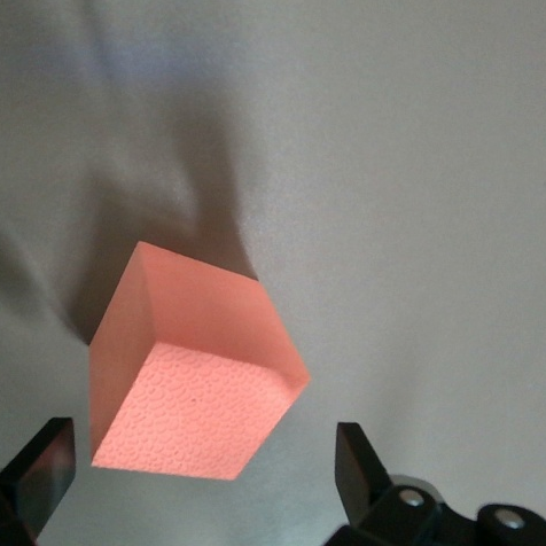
### Check whether the orange block sits less than 8.4cm away from the jaw tips.
yes

